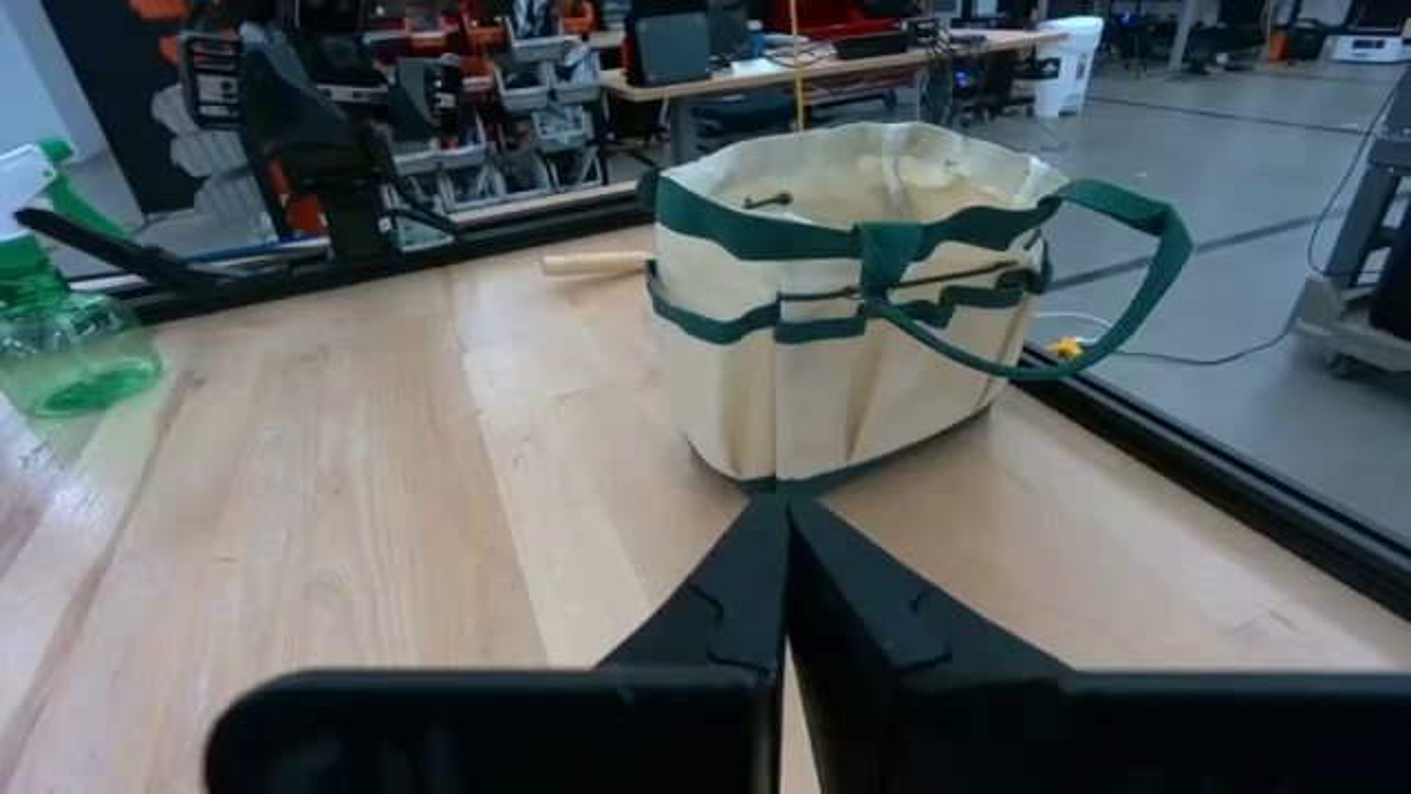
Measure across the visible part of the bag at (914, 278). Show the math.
Real span ≈ 16.2 cm
Edges: (861, 124), (963, 418)
Span in the image = √((963 − 861)² + (418 − 124)²) = 311 px
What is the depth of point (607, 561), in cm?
32.5
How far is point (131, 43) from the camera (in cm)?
317.5
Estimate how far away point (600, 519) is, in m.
0.351
